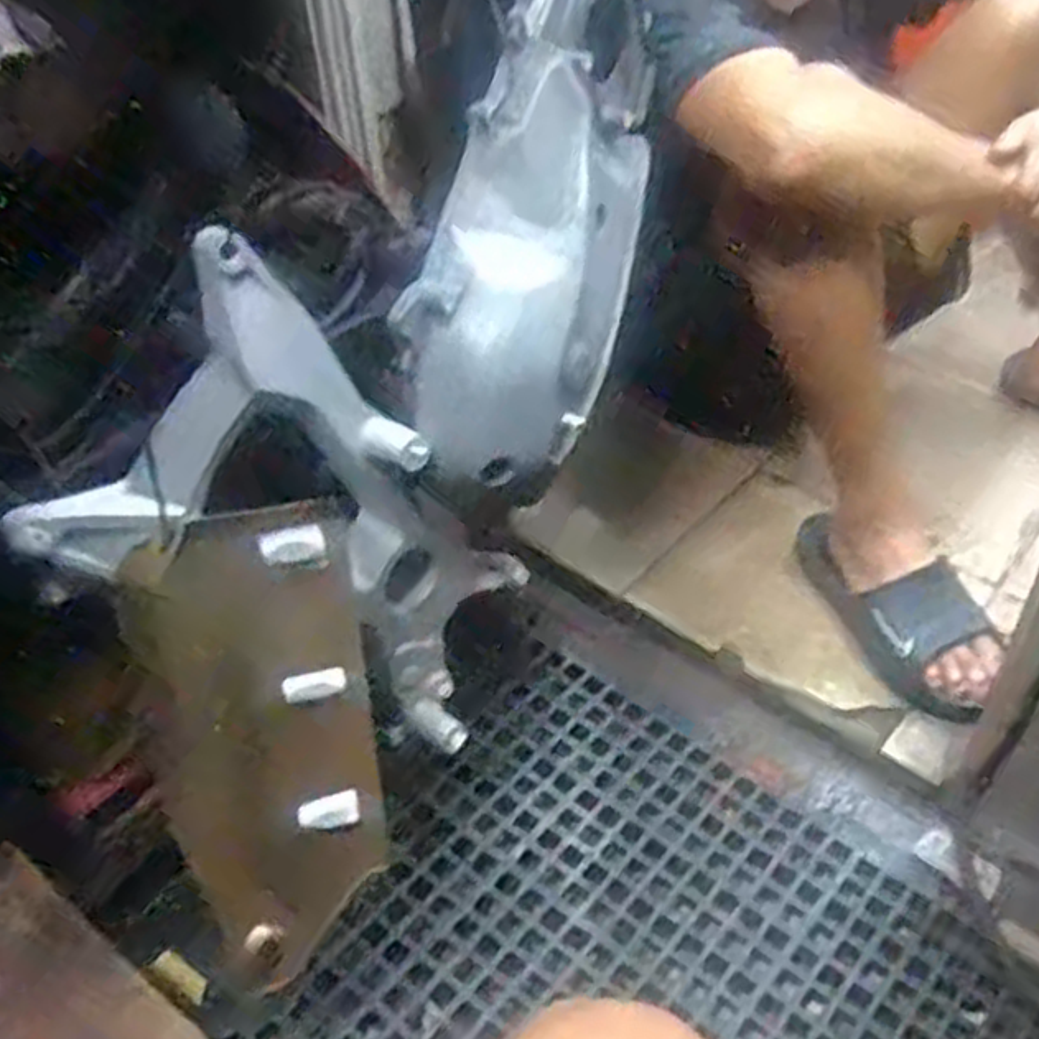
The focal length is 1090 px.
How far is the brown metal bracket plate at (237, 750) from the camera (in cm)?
69.7
